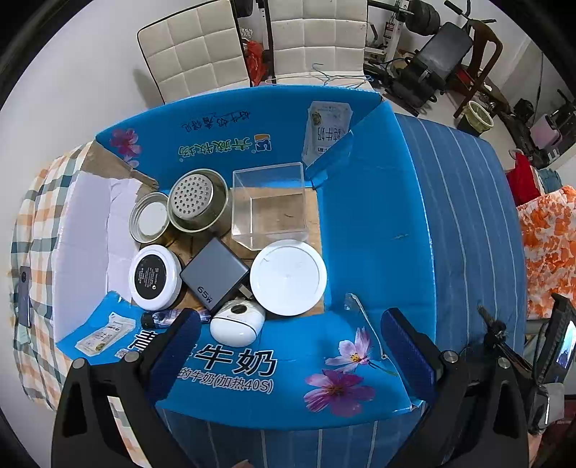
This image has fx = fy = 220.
**Sweeping the white lid away from the white round jar means moving it which way in the image, left or right?
(1) right
(2) left**
(1)

**Cropping steadily from the right border, which object starts losing pixels first: the white lid or the white round jar?
(1) the white round jar
(2) the white lid**
(2)

**Pulling the open blue milk carton box at x=377, y=223 toward the side edge of the photo it's closest to: left or right?
(1) right
(2) left**
(1)

